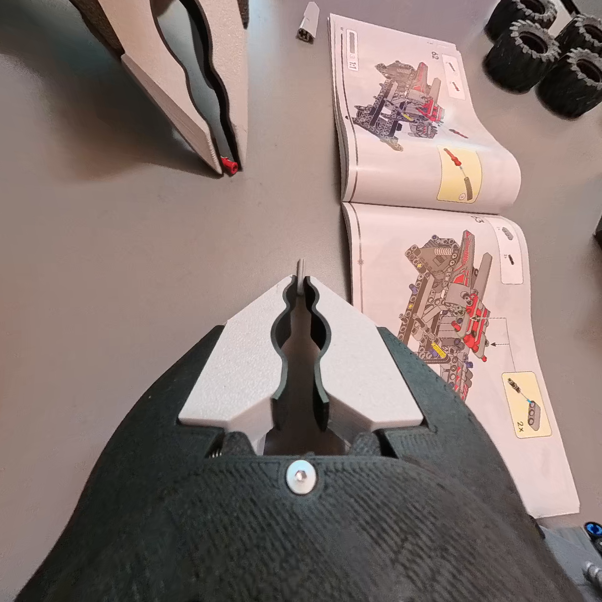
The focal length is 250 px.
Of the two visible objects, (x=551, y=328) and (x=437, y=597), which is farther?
(x=551, y=328)

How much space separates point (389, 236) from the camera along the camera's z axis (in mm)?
163

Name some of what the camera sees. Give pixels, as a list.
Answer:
- thin light grey axle (301, 275)

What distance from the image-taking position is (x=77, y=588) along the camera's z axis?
0.037 metres

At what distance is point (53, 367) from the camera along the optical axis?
123 mm

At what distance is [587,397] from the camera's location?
167mm

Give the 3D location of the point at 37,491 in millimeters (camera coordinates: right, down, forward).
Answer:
(-115, 83, 110)

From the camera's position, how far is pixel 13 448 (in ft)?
0.369

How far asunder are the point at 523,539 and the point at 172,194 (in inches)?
7.80

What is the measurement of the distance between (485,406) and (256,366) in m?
0.153

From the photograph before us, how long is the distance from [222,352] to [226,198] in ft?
0.388

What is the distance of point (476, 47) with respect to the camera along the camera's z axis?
0.254 meters

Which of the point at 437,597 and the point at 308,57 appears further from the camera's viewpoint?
the point at 308,57

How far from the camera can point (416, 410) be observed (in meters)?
0.066

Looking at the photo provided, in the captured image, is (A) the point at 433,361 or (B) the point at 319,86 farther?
(B) the point at 319,86

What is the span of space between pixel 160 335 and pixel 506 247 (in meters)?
0.227

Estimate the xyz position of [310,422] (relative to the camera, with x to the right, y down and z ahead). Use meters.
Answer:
(0.005, 0.065, 0.136)

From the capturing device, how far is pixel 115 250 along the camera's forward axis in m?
0.143
